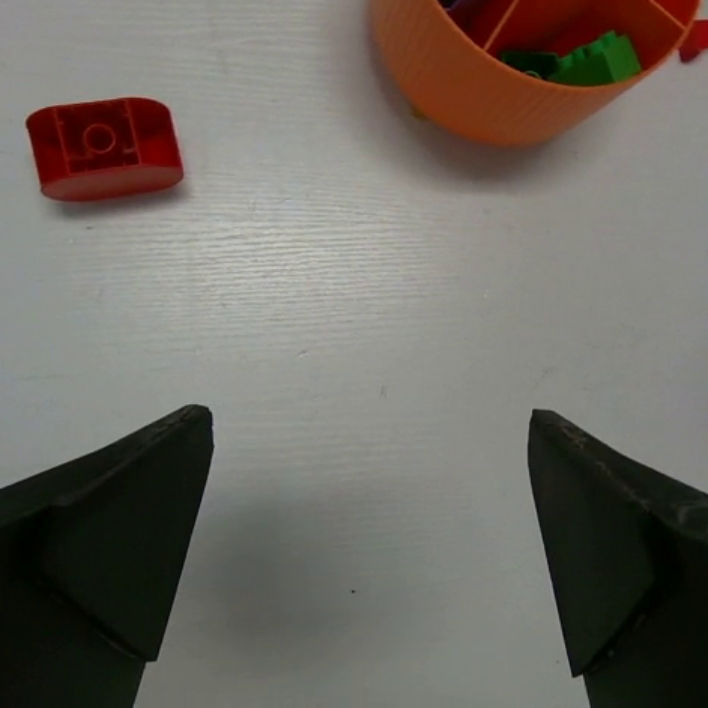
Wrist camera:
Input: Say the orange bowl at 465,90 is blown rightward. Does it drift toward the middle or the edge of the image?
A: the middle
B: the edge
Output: B: the edge
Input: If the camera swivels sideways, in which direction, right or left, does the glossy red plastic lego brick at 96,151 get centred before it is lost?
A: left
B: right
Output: A: left
